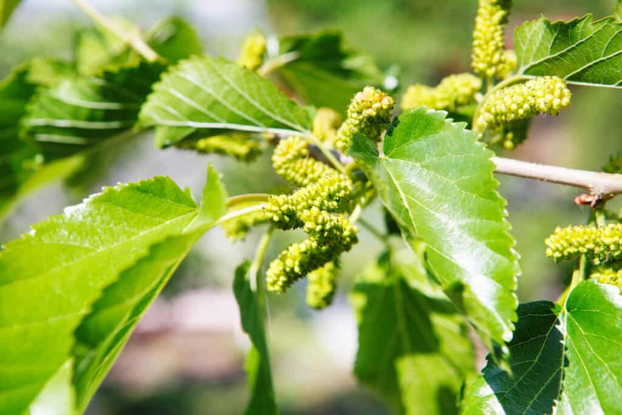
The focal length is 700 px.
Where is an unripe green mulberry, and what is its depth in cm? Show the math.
Position in the image: (523, 102)
Opposite edges: (477, 118), (567, 87)
Span in pixels = sqrt((567 - 477)^2 + (118 - 87)^2) = 95 px
True span: about 2.4 cm
Depth = focal length * true span / span in pixels = 700 * 2.4 / 95 = 17.7 cm
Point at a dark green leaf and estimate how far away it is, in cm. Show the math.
Position in the image: (449, 212)
Opposite edges: (401, 115), (511, 336)
Span in pixels = sqrt((511 - 401)^2 + (336 - 115)^2) = 247 px
True span: about 5.5 cm
Depth = focal length * true span / span in pixels = 700 * 5.5 / 247 = 15.6 cm
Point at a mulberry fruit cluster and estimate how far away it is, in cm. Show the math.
Position in the image: (308, 213)
Opposite edges: (305, 276), (307, 144)
Span in pixels = sqrt((307 - 305)^2 + (276 - 144)^2) = 132 px
True span: about 3.1 cm
Depth = focal length * true span / span in pixels = 700 * 3.1 / 132 = 16.4 cm
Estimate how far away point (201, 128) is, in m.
0.212
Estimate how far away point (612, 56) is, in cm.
18.0
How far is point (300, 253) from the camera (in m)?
0.167
